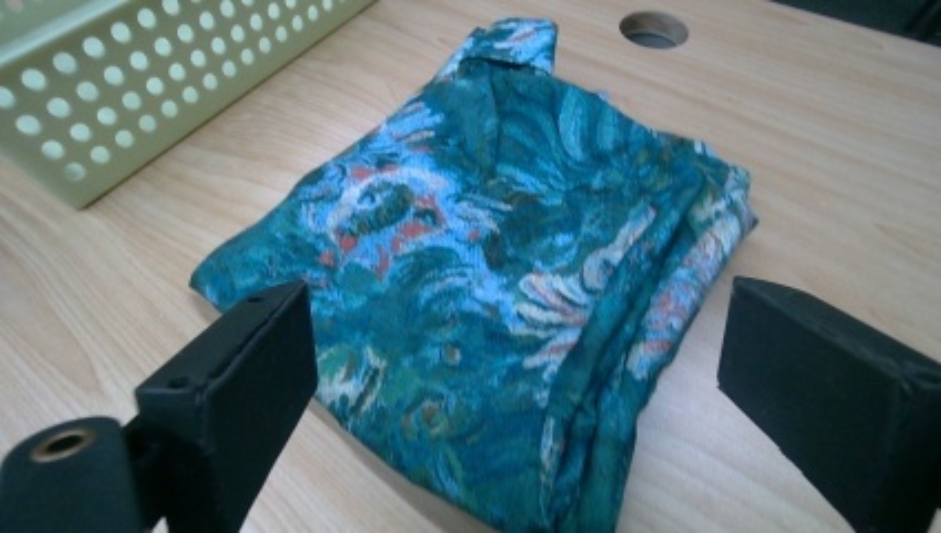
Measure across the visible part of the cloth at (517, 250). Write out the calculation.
Physical size: about 19.2 cm
Edges: (369, 445), (621, 115)
Size in the image = sqrt((621 - 369)^2 + (445 - 115)^2) = 415 px
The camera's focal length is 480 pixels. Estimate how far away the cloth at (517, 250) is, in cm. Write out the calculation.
Depth = focal length * physical size / size in the image = 480 * 19.2 / 415 = 22.2 cm
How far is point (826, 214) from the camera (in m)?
0.26
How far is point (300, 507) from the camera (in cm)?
18.4
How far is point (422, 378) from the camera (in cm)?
20.0
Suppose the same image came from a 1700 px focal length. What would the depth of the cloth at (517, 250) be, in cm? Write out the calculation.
Depth = focal length * physical size / size in the image = 1700 * 19.2 / 415 = 78.7 cm
